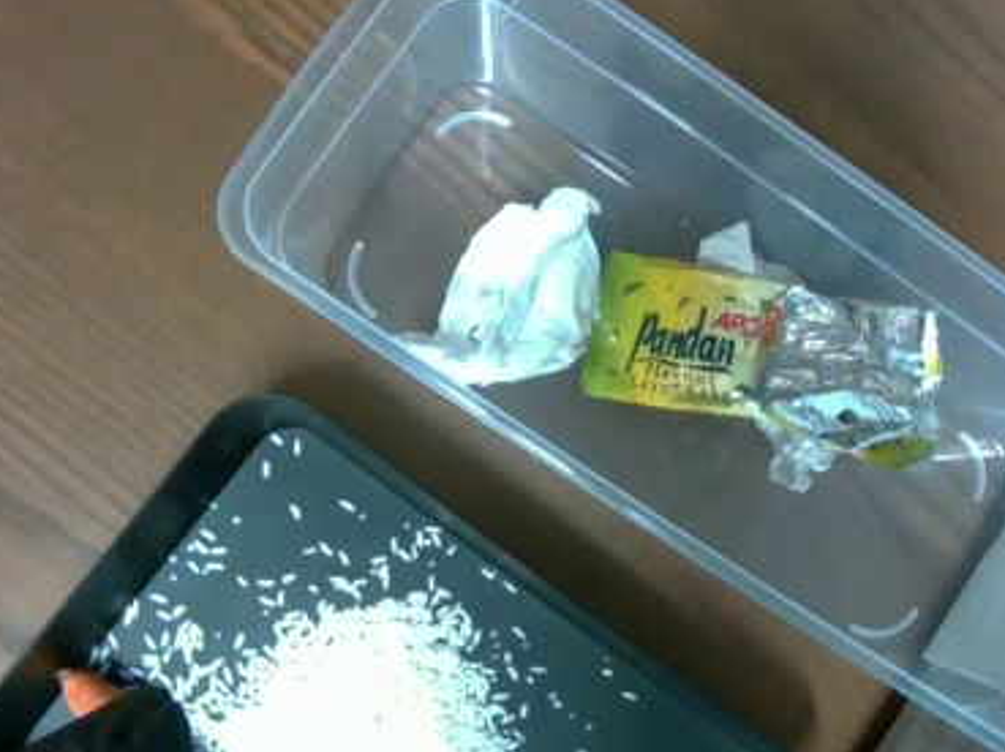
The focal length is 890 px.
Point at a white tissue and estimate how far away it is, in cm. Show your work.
Location: (521, 292)
Edges: (467, 249), (586, 335)
Size in pixels = √((586 - 467)² + (335 - 249)²) = 147 px
Physical size ≈ 5.5 cm
Distance = focal length × physical size / size in pixels = 890 × 5.5 / 147 = 33.3 cm
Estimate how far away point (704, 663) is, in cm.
36.7
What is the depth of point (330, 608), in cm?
34.3
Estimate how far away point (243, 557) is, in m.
0.339
